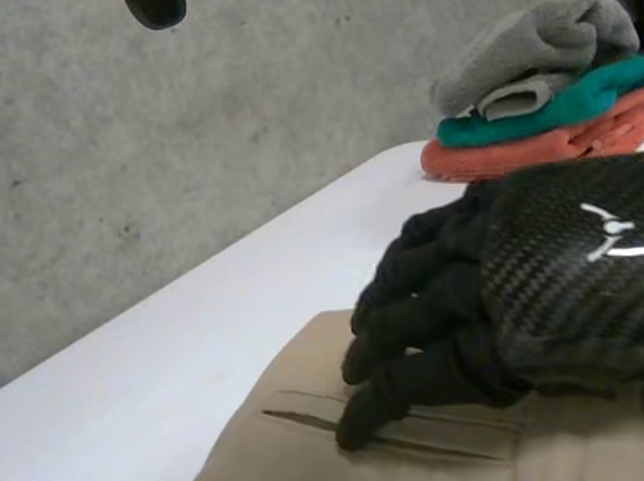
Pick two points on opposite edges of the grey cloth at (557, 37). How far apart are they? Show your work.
Physical size ≈ 19.6 cm
Opposite edges: (440, 77), (627, 15)
Apparent size = √((627 − 440)² + (77 − 15)²) = 197 px
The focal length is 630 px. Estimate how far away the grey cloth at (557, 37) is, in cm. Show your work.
Depth = focal length × physical size / apparent size = 630 × 19.6 / 197 = 62.7 cm
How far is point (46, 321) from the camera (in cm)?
60.9
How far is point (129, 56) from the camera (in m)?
0.686
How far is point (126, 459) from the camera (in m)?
0.394
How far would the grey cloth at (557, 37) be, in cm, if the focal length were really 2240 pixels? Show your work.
Depth = focal length × physical size / apparent size = 2240 × 19.6 / 197 = 222.9 cm
